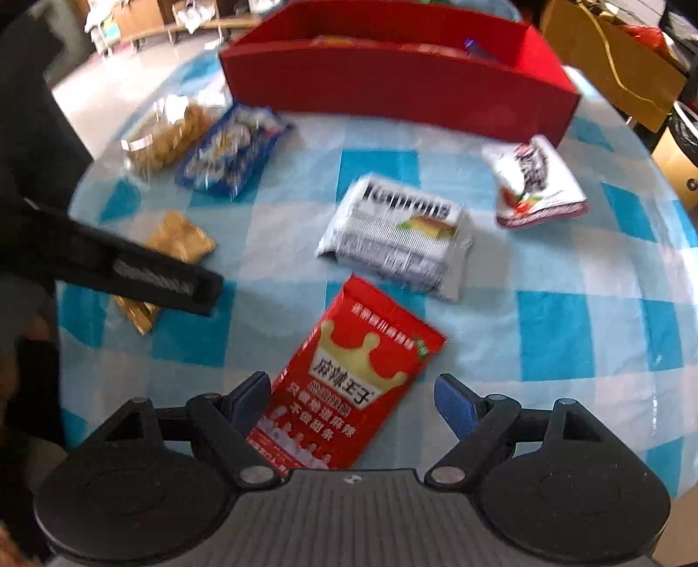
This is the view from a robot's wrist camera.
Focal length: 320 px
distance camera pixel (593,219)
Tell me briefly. 19.4cm.
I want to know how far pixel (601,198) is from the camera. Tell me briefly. Somewhere near 20.2cm.
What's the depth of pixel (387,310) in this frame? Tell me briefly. It's roughly 16.8cm from the lens.
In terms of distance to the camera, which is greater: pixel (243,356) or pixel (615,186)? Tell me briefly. I'd go with pixel (615,186).
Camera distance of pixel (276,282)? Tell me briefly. About 18.8cm.
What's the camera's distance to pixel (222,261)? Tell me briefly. Its depth is about 19.5cm.
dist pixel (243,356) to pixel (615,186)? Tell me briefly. Best guess: 33.1cm.
